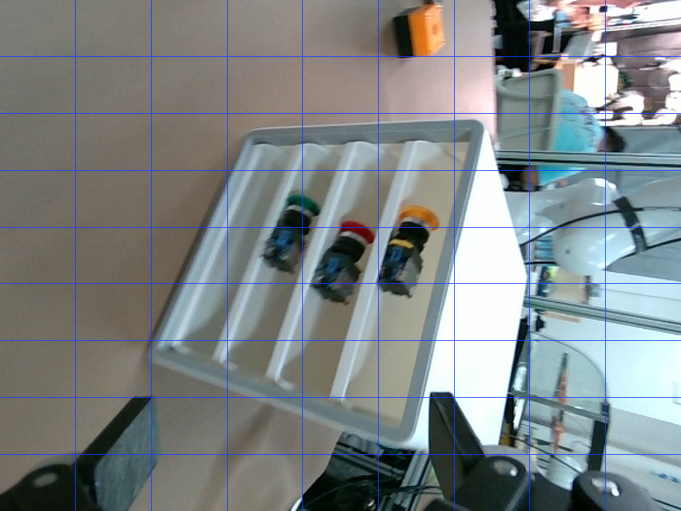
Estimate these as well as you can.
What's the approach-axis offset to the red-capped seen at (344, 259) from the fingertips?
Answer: 277 millimetres or so.
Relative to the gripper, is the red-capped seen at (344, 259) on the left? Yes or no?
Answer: No.
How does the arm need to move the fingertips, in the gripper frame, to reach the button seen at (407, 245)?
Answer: To get to the button seen at (407, 245): 82 millimetres to the right, 29 millimetres up and 243 millimetres forward.
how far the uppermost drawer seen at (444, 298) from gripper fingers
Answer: The uppermost drawer seen at (444, 298) is 213 millimetres away.
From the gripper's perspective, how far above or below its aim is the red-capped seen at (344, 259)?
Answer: The red-capped seen at (344, 259) is 11 millimetres up.
